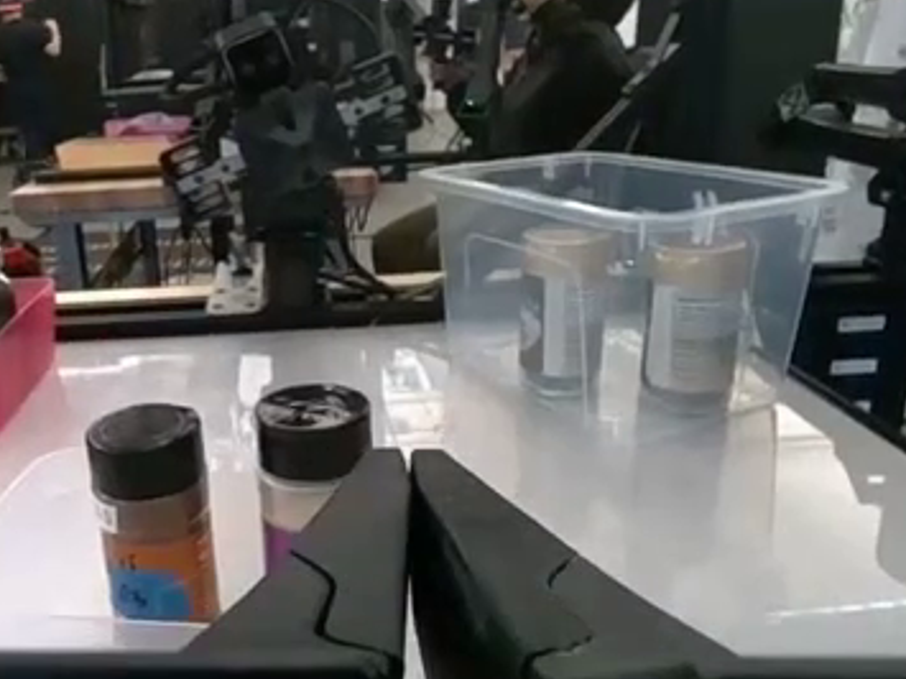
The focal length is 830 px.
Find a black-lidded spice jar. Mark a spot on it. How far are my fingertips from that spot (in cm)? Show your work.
Where the fingertips would meet: pixel (413, 491), depth ≈ 11.0 cm
Black-lidded spice jar: pixel (146, 458), depth ≈ 30.7 cm
Forward = object depth - fingertip depth = 30.7 - 11.0 = 19.7 cm
Right of the fingertips ≈ -8.1 cm
Down from the fingertips ≈ 2.2 cm
Distance = sqrt(forward^2 + right^2 + down^2) = sqrt(19.7^2 + (-8.1)^2 + 2.2^2) = 21.4 cm
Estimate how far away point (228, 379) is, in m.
0.657
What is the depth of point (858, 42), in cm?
287.0
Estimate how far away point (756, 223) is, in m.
0.467
